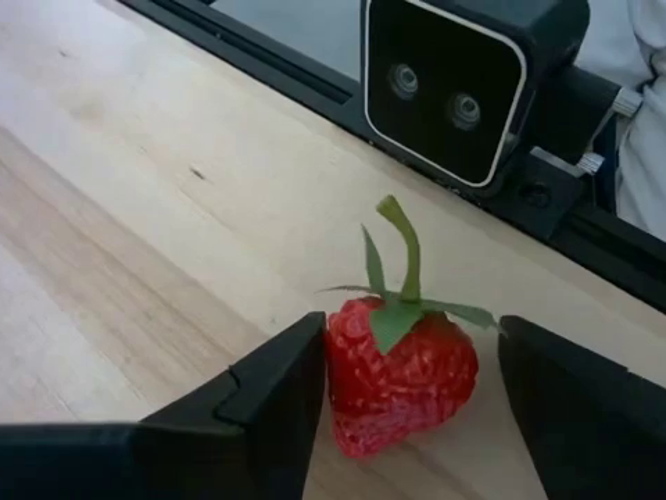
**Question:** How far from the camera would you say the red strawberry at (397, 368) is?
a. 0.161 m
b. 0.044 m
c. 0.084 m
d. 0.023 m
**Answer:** c. 0.084 m

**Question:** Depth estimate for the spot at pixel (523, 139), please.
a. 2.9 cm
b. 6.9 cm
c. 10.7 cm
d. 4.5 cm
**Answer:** c. 10.7 cm

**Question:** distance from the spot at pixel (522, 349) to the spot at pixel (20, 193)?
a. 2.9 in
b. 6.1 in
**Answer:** b. 6.1 in

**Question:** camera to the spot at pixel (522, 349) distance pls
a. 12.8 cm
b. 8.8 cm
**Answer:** b. 8.8 cm

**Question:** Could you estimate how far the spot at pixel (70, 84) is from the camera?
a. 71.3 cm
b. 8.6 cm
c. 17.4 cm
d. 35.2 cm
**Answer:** c. 17.4 cm

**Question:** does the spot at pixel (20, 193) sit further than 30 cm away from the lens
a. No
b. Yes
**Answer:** a. No

